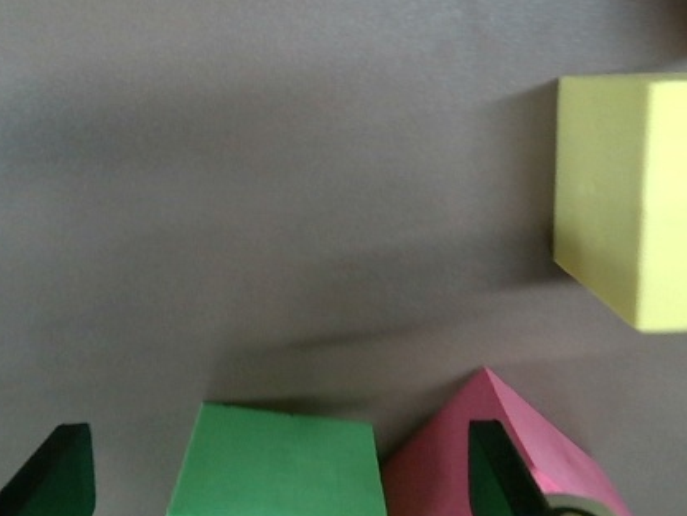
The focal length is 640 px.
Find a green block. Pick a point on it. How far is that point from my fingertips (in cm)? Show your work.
Where the fingertips would meet: pixel (281, 432), depth ~ 16.4 cm
Green block: pixel (277, 510), depth ~ 17.8 cm
Ahead = object depth - fingertip depth = 17.8 - 16.4 = 1.4 cm
Right of the fingertips ~ -0.2 cm
Down from the fingertips ~ 2.7 cm
Straight-line distance = sqrt(ahead**2 + right**2 + down**2) = sqrt(1.4**2 + (-0.2)**2 + 2.7**2) = 3.0 cm
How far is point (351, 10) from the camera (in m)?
0.194
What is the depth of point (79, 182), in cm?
20.5
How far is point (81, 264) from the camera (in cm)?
21.1
